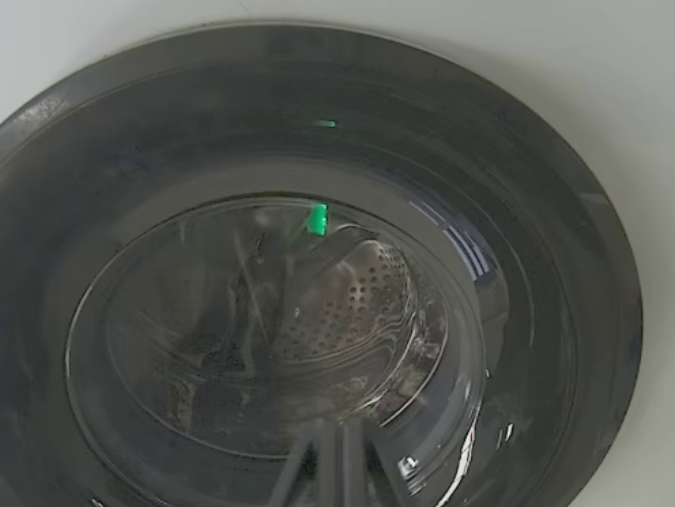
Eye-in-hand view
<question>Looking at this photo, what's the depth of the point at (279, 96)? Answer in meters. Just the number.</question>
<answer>0.333</answer>
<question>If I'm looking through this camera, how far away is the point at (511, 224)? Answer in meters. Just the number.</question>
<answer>0.391</answer>
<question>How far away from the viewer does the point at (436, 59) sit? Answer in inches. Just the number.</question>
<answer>12.6</answer>
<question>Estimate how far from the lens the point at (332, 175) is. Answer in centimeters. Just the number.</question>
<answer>38.2</answer>
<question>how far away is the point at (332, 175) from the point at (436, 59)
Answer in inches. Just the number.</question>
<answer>3.6</answer>
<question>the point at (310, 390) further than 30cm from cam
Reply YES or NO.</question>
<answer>YES</answer>
